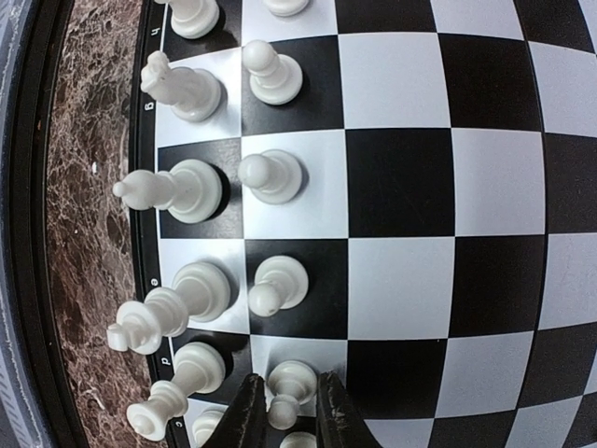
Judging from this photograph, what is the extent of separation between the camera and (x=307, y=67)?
0.294ft

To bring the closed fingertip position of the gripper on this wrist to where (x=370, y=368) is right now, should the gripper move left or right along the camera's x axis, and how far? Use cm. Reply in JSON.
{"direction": "right", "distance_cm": 2.5}

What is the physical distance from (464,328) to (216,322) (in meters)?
0.08

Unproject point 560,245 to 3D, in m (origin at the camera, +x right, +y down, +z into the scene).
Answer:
(0.085, 0.006, 0.076)

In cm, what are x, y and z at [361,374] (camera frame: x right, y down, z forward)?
(2.3, 4.8, 9.3)

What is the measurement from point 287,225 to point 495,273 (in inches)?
2.57

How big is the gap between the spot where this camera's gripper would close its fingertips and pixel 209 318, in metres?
0.03

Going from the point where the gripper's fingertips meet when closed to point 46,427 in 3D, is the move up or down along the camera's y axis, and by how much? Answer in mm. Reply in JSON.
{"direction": "down", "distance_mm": 108}

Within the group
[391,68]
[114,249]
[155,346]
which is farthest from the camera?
[114,249]

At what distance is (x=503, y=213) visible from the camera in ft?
0.26

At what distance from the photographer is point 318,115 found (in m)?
0.09

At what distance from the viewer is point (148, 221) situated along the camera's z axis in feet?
0.35

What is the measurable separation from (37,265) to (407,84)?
203 mm

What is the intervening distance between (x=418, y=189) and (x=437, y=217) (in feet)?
0.03

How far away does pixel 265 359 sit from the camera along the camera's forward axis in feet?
0.33

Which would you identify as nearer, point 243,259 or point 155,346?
point 155,346

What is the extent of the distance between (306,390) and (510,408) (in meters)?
0.07

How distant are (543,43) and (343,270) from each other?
10.3 cm

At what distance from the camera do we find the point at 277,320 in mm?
98

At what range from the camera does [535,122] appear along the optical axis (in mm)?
75

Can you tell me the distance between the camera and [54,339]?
0.15 metres

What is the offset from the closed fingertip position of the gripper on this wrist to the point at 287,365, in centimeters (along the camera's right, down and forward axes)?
(-0.1, -0.8, 0.1)

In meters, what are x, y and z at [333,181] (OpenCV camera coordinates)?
(0.012, -0.012, 0.091)

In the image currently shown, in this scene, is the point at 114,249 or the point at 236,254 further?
the point at 114,249

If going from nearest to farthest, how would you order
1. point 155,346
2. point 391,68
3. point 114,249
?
1. point 155,346
2. point 391,68
3. point 114,249

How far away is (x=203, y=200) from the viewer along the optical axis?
0.301 feet

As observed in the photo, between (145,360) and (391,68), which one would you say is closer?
(391,68)
